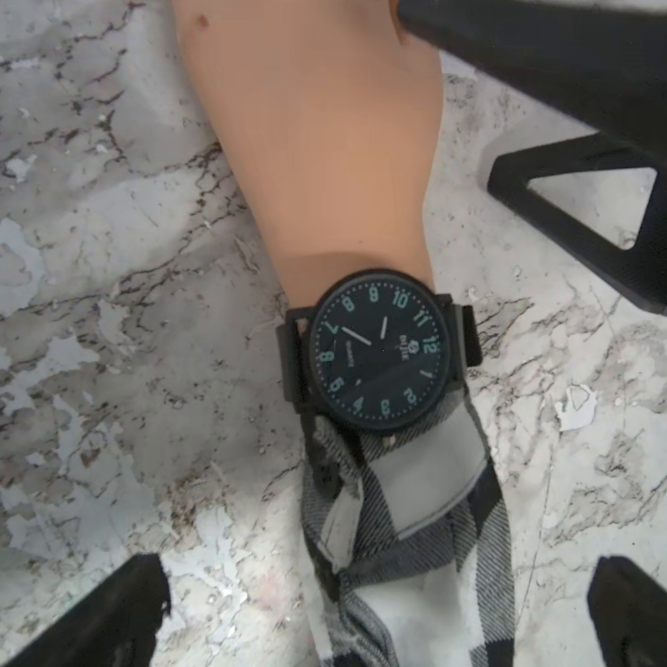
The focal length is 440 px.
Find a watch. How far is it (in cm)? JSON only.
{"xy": [379, 349], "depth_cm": 11.8}
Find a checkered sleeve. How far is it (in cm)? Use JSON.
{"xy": [405, 524], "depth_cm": 11.8}
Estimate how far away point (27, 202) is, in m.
0.135
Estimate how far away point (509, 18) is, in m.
0.080
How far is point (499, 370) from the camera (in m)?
0.197
